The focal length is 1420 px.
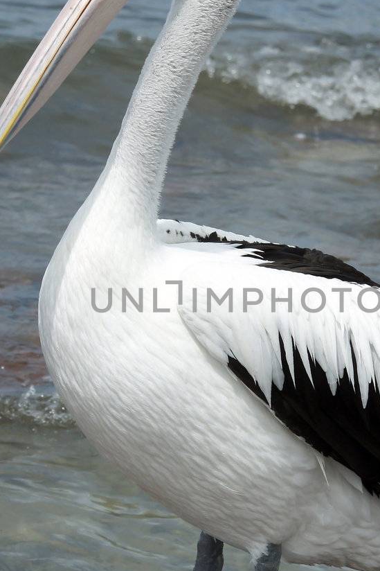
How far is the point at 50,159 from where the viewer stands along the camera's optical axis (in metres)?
8.49

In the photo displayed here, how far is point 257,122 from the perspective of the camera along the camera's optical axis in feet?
31.3

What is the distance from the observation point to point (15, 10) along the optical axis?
34.1ft

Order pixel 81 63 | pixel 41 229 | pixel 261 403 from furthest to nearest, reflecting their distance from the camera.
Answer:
pixel 81 63 > pixel 41 229 > pixel 261 403

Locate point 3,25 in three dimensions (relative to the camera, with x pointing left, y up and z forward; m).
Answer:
(1.31, 1.82, 10.07)

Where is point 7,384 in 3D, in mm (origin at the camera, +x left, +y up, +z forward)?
(727, -393, 5683)

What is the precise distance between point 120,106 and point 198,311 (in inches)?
261

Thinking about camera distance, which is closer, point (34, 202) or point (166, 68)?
point (166, 68)

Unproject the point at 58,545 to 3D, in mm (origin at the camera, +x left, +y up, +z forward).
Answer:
(412, -812, 4463)

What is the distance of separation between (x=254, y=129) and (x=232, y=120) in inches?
6.6

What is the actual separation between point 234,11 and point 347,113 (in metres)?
6.60

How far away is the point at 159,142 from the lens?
10.5 feet

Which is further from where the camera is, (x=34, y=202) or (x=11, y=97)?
(x=34, y=202)

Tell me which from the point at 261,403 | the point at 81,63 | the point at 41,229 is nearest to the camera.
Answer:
the point at 261,403

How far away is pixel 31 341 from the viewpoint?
6.01 metres

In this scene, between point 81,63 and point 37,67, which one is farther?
point 81,63

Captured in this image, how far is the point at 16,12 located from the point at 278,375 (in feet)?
25.5

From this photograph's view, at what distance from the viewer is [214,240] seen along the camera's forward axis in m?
3.47

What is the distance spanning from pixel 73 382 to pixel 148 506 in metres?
1.87

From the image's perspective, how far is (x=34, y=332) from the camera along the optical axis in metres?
6.07

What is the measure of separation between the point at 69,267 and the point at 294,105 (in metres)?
6.87

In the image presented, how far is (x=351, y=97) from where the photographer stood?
9.96 meters

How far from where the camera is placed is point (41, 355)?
5.95m
